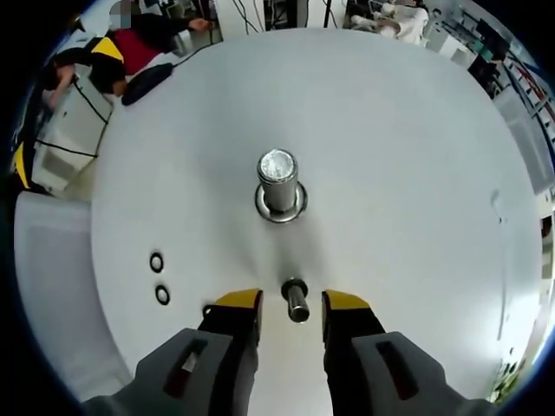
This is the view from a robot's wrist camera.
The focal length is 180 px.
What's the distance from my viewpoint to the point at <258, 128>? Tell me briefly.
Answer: Looking through the camera, the point at <258, 128> is about 16.3 centimeters away.
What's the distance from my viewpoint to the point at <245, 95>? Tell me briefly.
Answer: Looking through the camera, the point at <245, 95> is about 17.6 centimeters away.
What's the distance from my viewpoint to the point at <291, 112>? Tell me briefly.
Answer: Looking through the camera, the point at <291, 112> is about 16.8 centimeters away.
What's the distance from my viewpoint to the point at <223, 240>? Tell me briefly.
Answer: Looking through the camera, the point at <223, 240> is about 13.9 centimeters away.
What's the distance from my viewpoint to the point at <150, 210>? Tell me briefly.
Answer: Looking through the camera, the point at <150, 210> is about 14.7 centimeters away.
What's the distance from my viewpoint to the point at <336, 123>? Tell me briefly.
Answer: Looking through the camera, the point at <336, 123> is about 16.4 centimeters away.
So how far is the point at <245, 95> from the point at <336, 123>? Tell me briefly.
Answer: The point at <245, 95> and the point at <336, 123> sit about 10.5 centimeters from each other.
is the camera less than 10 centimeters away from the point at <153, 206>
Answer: no
